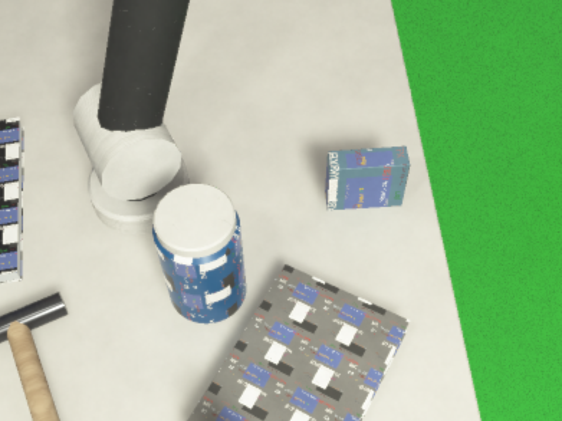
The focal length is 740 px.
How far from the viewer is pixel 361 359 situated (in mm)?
722

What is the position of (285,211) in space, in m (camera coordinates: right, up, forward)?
(0.004, -0.002, 0.852)

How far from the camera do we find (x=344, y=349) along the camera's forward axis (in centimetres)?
72.8

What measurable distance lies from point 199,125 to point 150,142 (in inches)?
7.91

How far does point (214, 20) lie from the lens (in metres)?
1.041

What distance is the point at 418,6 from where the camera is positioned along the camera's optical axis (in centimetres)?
220.1

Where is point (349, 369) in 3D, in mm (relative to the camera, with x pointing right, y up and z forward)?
(65, -151, 716)

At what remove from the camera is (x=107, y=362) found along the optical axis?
74.5 centimetres

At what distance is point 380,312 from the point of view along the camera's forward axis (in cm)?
75.1

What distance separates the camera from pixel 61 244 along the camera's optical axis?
2.719 feet

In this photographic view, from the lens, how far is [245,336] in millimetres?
735

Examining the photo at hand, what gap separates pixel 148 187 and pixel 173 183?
0.172ft
